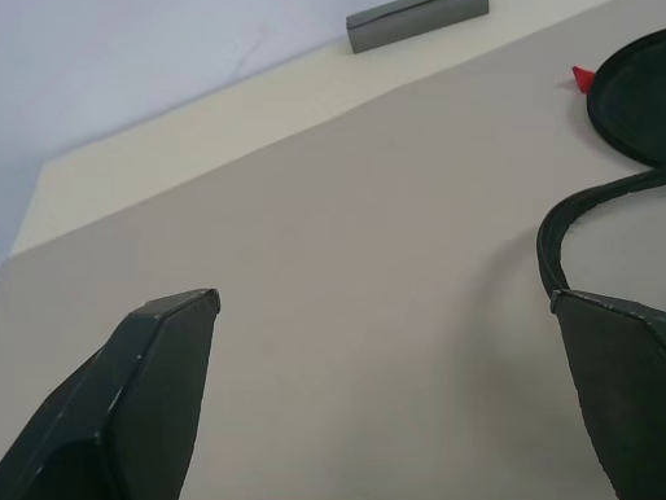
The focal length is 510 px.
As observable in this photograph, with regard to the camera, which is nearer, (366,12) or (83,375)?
(83,375)

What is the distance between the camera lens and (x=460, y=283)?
0.25 metres

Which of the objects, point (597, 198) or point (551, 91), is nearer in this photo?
point (597, 198)

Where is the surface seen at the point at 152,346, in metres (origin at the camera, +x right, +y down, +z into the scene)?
(-0.025, 0.013, 0.070)

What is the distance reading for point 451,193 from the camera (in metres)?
0.32

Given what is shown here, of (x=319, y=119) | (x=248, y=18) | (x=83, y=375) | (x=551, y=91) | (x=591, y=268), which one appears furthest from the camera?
(x=248, y=18)

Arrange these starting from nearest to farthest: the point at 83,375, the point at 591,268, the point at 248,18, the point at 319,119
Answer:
the point at 83,375 → the point at 591,268 → the point at 319,119 → the point at 248,18

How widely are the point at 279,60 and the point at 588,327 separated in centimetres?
61.0

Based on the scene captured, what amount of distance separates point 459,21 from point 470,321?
16.56 inches

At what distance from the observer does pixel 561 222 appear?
0.26 metres

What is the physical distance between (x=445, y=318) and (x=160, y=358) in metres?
0.18

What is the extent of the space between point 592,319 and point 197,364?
2.70 inches

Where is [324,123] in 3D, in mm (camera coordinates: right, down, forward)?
(-7, -110, 453)

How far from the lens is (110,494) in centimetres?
6.0

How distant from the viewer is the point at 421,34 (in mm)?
555

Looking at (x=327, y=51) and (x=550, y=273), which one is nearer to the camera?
(x=550, y=273)

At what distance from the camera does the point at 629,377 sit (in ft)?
0.25

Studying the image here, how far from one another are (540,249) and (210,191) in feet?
0.91

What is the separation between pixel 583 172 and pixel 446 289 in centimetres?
11.6

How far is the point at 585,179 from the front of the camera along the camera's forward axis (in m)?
0.29

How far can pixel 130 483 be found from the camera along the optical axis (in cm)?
6.2

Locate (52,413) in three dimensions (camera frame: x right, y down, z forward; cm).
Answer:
(-3.3, 2.0, 6.1)

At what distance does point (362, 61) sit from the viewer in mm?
550
